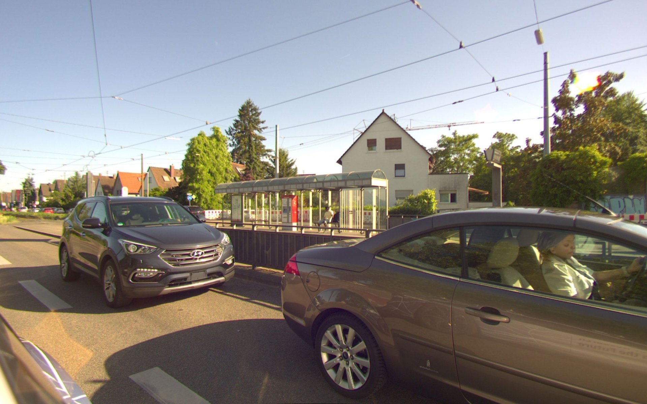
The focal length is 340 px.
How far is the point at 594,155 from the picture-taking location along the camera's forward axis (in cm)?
1806

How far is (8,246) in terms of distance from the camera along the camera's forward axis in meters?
13.1

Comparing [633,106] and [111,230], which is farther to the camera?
[633,106]

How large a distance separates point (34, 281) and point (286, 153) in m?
58.6

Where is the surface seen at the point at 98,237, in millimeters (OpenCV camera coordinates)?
(-3486, 563, 5336)

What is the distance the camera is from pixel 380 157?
36.4 metres

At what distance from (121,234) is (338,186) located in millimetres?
11490

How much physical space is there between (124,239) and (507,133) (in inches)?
1838

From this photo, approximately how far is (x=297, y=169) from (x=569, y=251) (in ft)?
206

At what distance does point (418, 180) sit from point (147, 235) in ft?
109

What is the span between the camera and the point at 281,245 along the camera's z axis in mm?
6472

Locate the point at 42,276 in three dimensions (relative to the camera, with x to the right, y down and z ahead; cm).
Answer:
(-594, 158, 722)

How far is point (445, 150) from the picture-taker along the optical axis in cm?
5480

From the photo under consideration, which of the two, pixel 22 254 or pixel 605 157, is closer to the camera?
pixel 22 254

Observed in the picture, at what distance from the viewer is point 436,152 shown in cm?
5557

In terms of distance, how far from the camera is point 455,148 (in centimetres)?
5587

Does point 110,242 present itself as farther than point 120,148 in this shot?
No

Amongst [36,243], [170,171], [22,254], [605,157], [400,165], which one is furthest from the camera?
[170,171]

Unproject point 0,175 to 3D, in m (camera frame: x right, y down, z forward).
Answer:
(-44.77, -3.50, 47.36)

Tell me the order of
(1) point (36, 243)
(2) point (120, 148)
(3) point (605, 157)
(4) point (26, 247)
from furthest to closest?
(2) point (120, 148), (3) point (605, 157), (1) point (36, 243), (4) point (26, 247)

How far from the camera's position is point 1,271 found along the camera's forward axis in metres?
7.78

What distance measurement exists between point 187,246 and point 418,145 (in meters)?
33.4

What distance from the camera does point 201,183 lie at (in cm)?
4438
